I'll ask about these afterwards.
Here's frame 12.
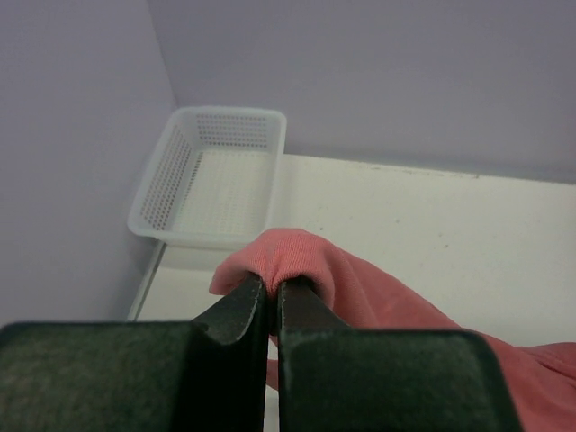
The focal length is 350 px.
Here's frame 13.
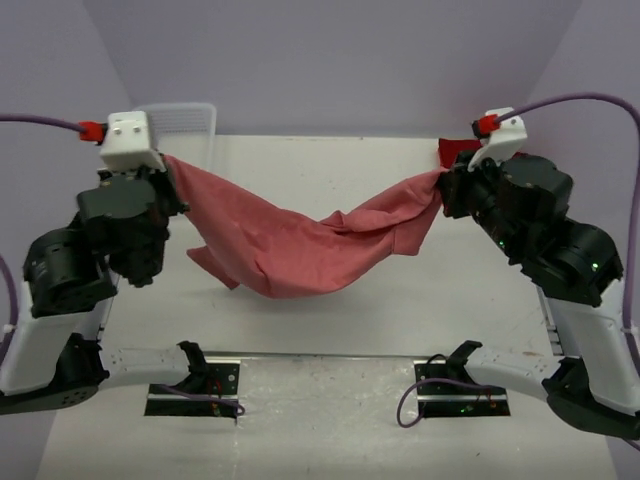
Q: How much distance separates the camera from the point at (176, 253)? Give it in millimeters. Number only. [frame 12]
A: 713
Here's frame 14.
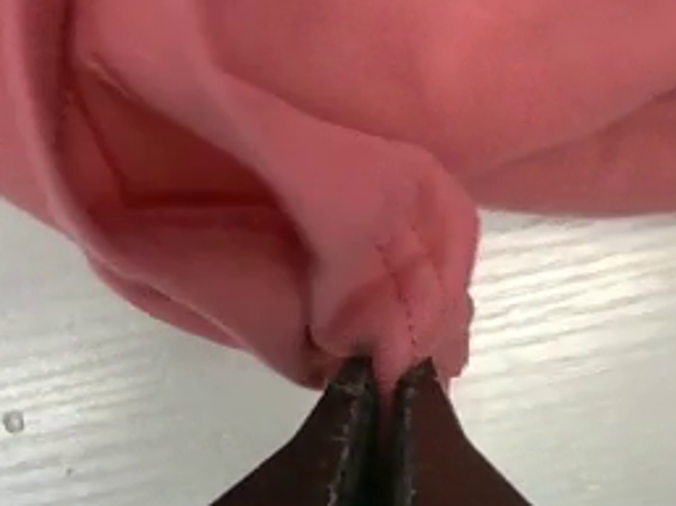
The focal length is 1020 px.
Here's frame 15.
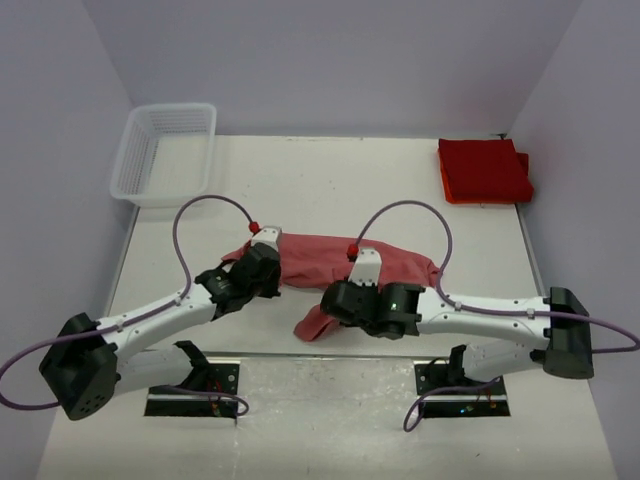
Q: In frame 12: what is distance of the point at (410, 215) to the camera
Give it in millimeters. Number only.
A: 753
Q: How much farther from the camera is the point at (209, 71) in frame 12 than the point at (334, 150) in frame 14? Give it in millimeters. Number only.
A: 578
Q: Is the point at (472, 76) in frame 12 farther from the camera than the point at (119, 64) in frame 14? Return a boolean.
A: True
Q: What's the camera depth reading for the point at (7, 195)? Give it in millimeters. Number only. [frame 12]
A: 406
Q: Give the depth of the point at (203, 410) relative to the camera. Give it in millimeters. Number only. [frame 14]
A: 207
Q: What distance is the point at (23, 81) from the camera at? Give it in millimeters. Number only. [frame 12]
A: 409
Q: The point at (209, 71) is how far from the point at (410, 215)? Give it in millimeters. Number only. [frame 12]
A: 524
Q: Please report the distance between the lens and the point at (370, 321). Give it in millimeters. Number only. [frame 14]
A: 150
